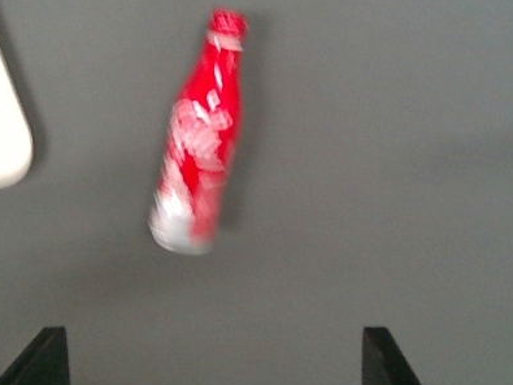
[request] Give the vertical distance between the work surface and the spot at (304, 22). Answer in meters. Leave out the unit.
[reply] 0.000
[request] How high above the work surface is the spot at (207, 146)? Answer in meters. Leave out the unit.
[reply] 0.037
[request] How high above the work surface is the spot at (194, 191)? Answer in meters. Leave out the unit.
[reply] 0.035
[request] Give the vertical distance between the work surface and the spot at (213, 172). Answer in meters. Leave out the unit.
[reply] 0.034
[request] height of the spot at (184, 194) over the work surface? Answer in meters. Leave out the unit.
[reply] 0.033
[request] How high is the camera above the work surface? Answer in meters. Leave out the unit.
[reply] 0.407
